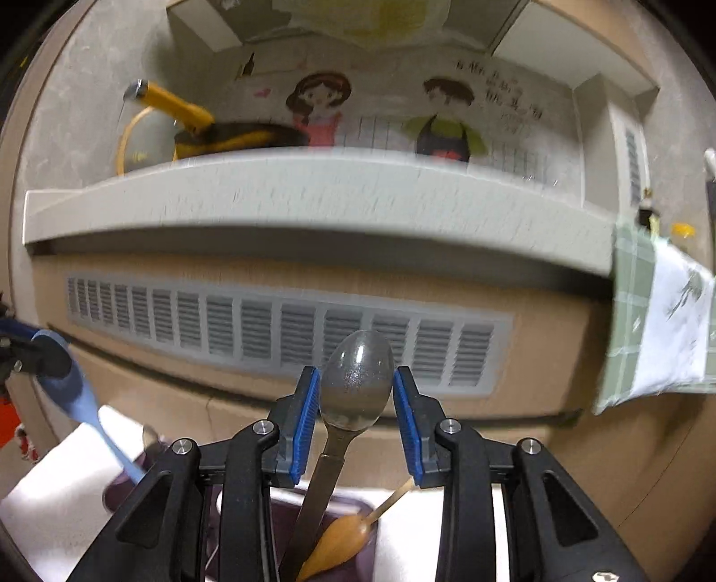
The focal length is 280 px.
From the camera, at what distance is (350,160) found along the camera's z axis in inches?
6.68

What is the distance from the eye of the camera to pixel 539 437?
0.241 m

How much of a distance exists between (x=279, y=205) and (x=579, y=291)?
276 mm

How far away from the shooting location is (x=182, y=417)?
0.266 meters

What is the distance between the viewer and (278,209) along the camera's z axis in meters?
0.180

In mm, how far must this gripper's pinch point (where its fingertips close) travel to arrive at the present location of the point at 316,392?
24

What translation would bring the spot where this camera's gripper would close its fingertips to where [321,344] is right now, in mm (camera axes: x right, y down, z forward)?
(-30, -2, 98)

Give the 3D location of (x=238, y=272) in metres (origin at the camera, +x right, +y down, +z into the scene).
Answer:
(-0.099, -0.026, 0.218)

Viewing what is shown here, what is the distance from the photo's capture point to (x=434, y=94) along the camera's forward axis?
63.1 centimetres

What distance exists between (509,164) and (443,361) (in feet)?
2.488

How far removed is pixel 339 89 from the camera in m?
0.647

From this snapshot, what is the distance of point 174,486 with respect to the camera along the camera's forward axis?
4.8cm

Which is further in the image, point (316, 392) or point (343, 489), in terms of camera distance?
point (343, 489)

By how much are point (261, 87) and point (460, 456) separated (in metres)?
1.006

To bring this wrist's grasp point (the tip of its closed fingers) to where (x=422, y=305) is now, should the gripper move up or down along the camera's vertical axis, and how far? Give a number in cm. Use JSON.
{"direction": "up", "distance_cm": 3.5}

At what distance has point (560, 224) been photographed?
16.7 centimetres

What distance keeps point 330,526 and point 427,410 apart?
12.1 centimetres

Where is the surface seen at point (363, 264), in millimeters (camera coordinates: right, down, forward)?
(5, -30, 211)

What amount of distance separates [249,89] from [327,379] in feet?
3.181

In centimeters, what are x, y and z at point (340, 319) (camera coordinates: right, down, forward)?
(-1.2, 1.3, 22.1)

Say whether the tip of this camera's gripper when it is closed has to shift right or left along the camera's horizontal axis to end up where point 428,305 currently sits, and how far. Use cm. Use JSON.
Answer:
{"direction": "right", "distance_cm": 5.6}

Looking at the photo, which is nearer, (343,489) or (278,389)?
(278,389)

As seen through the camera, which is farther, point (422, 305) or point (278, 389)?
point (278, 389)

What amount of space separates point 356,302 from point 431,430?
0.147 meters

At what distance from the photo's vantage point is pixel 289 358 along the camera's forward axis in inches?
9.13

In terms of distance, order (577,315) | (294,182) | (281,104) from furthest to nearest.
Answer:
(281,104), (577,315), (294,182)

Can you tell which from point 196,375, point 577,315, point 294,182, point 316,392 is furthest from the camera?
point 196,375
